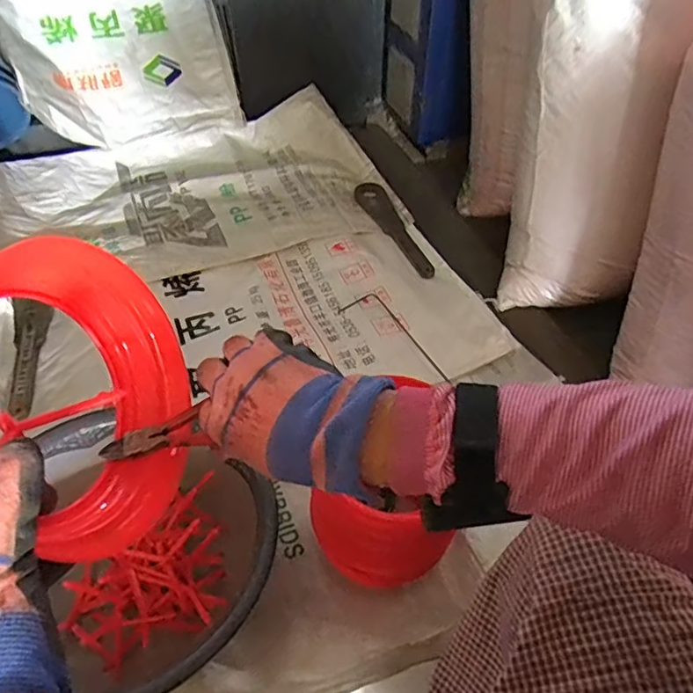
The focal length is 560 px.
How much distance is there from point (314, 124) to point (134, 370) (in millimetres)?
1171

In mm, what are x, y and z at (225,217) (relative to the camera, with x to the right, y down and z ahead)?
(-268, -286, 1243)

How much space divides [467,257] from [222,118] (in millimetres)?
738

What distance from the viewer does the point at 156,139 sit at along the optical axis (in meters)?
1.394

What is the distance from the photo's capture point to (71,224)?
1237 mm

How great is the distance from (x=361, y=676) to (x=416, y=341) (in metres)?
0.539

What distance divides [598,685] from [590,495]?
21.1 cm

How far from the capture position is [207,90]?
1.414 metres

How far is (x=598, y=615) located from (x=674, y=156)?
2.031 ft

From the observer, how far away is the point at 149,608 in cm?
67.3

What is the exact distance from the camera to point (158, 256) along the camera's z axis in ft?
3.763

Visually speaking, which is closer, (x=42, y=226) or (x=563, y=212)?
(x=563, y=212)

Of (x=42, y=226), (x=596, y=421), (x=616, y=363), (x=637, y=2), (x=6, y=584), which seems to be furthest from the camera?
(x=42, y=226)

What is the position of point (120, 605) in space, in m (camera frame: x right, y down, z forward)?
(-0.264, 0.302, 0.652)

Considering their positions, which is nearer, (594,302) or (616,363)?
(616,363)

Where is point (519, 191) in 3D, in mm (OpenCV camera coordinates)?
(326, -293, 1057)

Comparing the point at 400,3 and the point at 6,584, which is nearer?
the point at 6,584

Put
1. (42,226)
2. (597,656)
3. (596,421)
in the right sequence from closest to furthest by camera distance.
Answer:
1. (596,421)
2. (597,656)
3. (42,226)

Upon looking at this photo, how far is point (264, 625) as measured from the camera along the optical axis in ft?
2.276

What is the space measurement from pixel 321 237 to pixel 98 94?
0.697m

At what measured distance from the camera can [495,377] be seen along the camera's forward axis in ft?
3.063

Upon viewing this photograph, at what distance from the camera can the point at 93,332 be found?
40.4cm

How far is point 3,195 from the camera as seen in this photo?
3.958 ft
